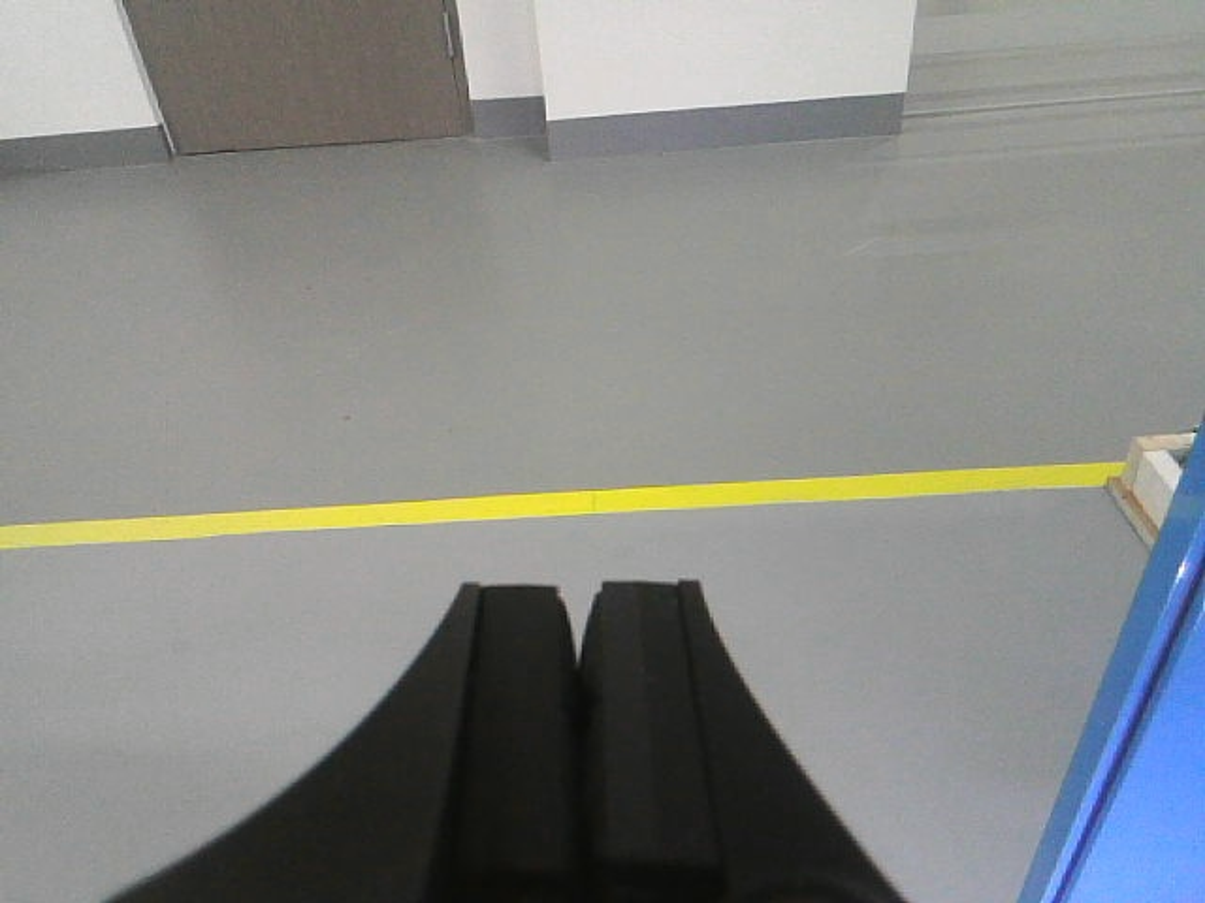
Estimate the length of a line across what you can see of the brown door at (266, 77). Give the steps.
True span ≈ 95.0 cm
Edge pixels: (147, 77), (465, 77)
Apparent span = 465 - 147 = 318 px
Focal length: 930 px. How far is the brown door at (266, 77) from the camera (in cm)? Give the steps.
Depth = focal length * true span / apparent span = 930 * 95.0 / 318 = 277.8 cm
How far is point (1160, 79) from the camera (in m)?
2.644
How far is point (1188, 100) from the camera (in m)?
2.576
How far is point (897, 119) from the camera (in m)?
2.537
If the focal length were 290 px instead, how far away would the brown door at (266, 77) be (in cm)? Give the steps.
Depth = focal length * true span / apparent span = 290 * 95.0 / 318 = 86.6 cm
